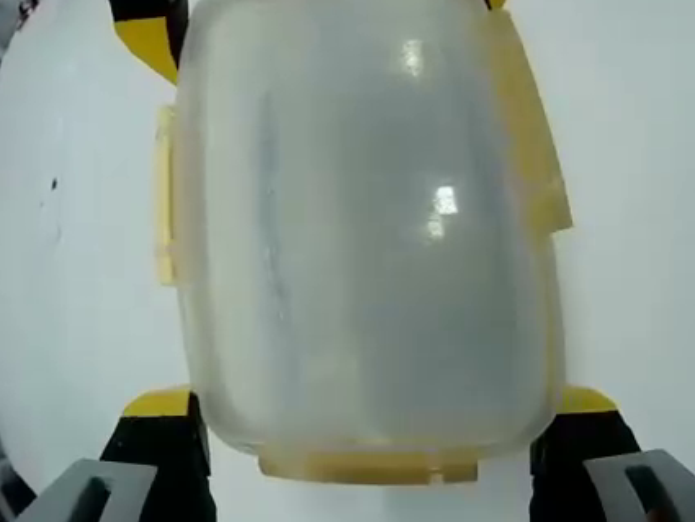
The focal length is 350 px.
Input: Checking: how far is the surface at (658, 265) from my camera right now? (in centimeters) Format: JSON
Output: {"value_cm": 11.5}
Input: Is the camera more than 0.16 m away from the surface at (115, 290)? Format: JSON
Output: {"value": true}
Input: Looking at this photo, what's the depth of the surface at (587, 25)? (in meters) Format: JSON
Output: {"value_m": 0.119}
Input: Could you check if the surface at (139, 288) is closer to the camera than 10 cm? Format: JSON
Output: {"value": false}
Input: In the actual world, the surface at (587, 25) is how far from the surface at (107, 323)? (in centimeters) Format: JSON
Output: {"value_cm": 36.2}
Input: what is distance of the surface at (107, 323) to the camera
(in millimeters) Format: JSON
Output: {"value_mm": 209}
